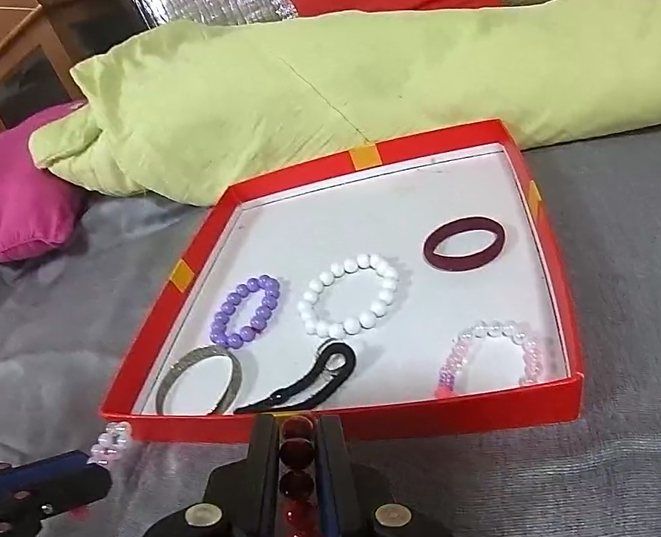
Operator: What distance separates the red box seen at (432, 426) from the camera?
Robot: 18.4 cm
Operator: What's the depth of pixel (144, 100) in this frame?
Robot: 46.3 cm
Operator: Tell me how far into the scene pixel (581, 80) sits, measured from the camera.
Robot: 31.6 cm
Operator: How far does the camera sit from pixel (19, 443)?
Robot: 29.1 cm
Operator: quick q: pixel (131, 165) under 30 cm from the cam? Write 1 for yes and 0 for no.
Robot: 0
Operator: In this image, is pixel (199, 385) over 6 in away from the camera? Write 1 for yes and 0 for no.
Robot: 1
